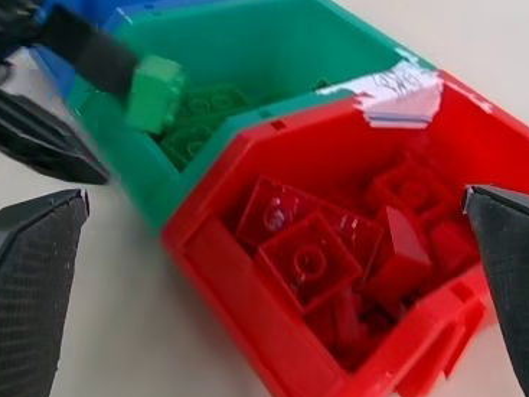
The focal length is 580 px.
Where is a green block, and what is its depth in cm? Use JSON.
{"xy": [153, 94], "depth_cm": 27.0}
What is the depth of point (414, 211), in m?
0.284
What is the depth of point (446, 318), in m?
0.190
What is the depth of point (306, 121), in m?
0.266
